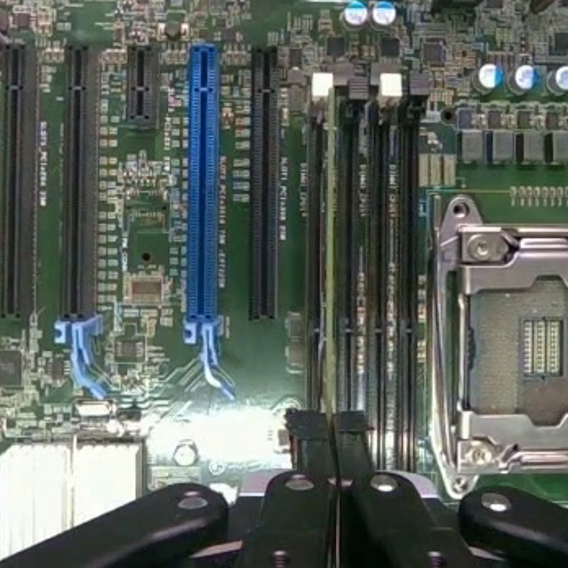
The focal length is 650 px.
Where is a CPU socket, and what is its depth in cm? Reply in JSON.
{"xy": [544, 358], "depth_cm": 22.0}
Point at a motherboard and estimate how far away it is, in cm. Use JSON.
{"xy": [446, 178], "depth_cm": 22.2}
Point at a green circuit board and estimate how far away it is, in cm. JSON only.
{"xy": [7, 390], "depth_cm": 21.6}
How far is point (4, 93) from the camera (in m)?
0.212
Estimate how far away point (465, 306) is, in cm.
21.8
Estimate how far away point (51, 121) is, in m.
0.218
